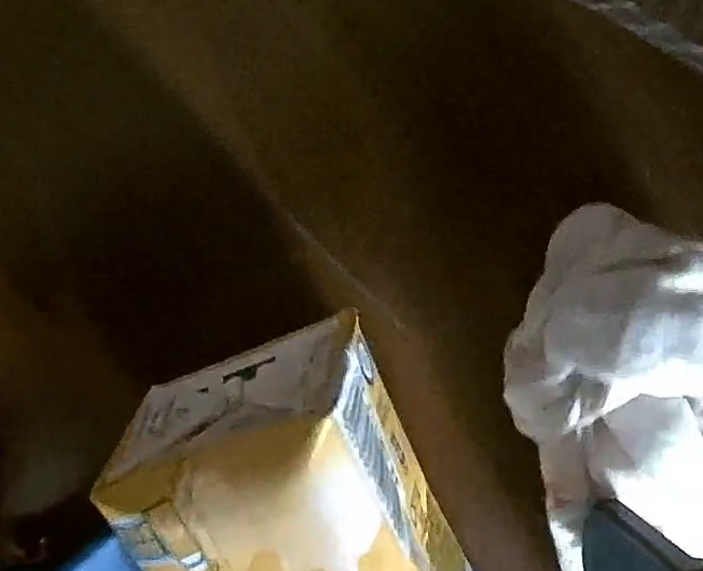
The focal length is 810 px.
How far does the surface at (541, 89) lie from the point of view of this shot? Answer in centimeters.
14.4
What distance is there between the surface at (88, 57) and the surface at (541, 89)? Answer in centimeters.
8.9
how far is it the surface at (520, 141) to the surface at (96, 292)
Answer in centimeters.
9.4
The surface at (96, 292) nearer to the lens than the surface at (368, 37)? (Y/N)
N
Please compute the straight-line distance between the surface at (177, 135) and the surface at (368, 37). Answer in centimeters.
4.3
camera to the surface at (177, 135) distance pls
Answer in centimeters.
15.6
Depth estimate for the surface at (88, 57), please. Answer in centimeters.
15.3
